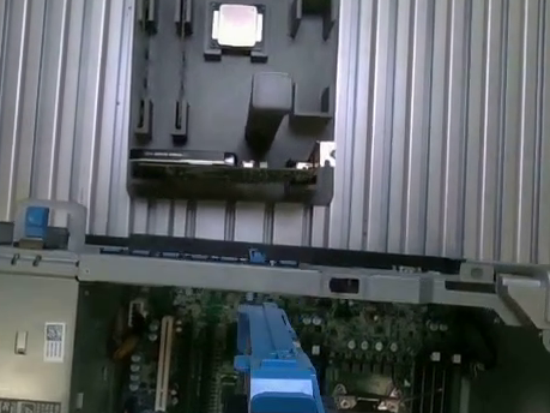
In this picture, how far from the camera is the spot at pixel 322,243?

Roughly 479 millimeters

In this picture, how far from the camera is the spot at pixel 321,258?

Roughly 463 millimeters

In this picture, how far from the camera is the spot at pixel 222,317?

Roughly 449 millimeters

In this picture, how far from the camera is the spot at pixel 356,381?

Roughly 456 millimeters

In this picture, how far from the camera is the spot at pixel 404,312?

Roughly 465 millimeters

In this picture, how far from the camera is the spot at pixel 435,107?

Roughly 502 millimeters

